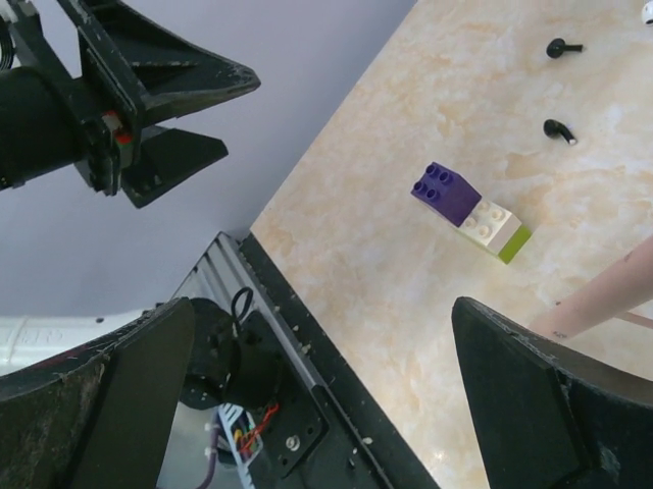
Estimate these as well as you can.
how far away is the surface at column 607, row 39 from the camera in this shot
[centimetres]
Close to 38.2 centimetres.
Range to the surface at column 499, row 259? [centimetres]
Around 35.9 centimetres.
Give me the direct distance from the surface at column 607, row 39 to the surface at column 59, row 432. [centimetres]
Estimated: 47.6 centimetres.
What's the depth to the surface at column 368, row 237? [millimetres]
It's 483 millimetres away.
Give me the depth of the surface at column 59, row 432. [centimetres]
7.5 centimetres.
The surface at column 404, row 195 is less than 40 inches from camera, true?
yes
